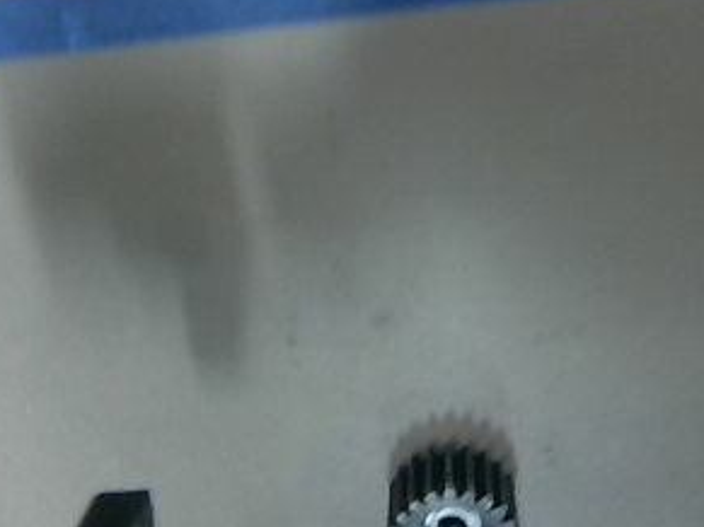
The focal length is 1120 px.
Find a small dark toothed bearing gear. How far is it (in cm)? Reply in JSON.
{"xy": [451, 496], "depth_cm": 17.9}
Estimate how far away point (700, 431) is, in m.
0.18
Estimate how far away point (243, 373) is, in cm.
18.2
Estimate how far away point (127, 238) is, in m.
0.17
